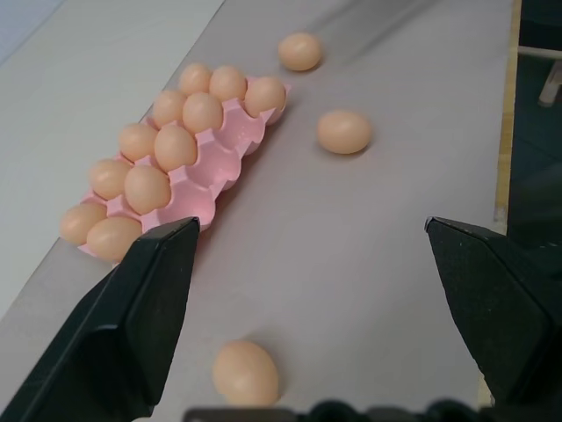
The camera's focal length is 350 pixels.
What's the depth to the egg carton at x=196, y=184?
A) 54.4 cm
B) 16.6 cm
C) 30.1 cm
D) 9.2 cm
C
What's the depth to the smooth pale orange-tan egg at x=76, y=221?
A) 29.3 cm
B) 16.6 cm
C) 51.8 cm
A
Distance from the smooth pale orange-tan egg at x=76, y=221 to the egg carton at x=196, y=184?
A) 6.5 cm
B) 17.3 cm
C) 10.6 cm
C
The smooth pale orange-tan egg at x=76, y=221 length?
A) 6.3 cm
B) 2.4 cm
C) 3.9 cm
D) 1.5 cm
C
